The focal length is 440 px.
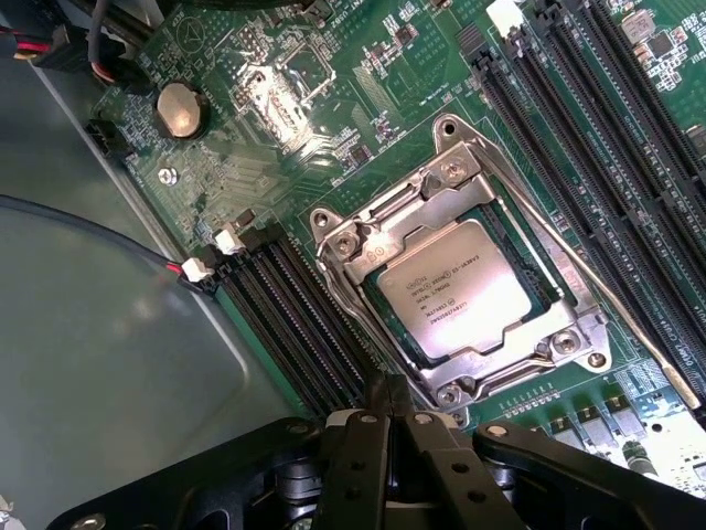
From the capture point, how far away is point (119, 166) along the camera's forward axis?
0.19m

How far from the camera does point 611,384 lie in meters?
0.15

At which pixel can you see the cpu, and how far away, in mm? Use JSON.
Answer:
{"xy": [461, 290], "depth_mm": 151}

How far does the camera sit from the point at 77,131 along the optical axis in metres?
0.18

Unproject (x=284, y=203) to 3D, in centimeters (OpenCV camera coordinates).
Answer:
(-2.7, -2.6, 17.0)

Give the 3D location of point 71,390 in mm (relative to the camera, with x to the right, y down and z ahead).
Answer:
(-82, 35, 126)

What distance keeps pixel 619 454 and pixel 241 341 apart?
0.15 m

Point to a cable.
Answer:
(201, 267)

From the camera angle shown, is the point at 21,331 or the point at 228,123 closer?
the point at 21,331

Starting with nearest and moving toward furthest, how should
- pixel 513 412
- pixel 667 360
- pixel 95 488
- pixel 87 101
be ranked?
pixel 95 488
pixel 667 360
pixel 513 412
pixel 87 101

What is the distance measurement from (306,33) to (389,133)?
0.04m

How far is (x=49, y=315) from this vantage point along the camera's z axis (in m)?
0.13

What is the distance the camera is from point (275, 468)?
0.318ft

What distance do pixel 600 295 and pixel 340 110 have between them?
0.11 meters

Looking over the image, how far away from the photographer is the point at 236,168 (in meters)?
0.17

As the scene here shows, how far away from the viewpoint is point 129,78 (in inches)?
6.41

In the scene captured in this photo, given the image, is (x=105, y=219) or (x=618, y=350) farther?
(x=105, y=219)

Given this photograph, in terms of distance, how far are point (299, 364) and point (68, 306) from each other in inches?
3.47

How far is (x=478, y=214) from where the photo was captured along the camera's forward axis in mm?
144
